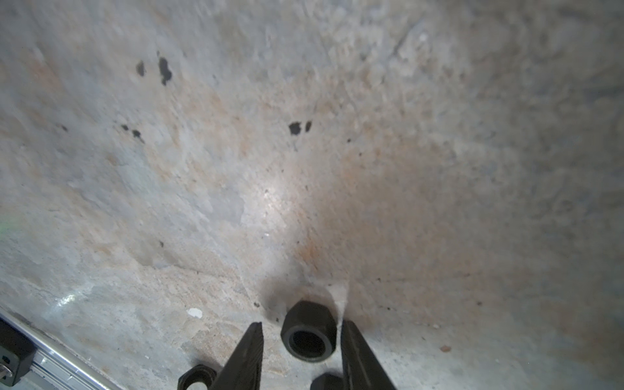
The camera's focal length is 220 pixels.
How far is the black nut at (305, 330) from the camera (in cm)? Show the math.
Physical span ≈ 2.2 cm
Edge pixels: (283, 325), (335, 338)
Apparent span = √((335 − 283)² + (338 − 325)²) = 54 px
Depth = focal length × physical span / apparent span = 220 × 2.2 / 54 = 9.0 cm
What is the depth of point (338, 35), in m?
0.06
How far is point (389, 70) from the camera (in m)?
0.06
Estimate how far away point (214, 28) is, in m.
0.07
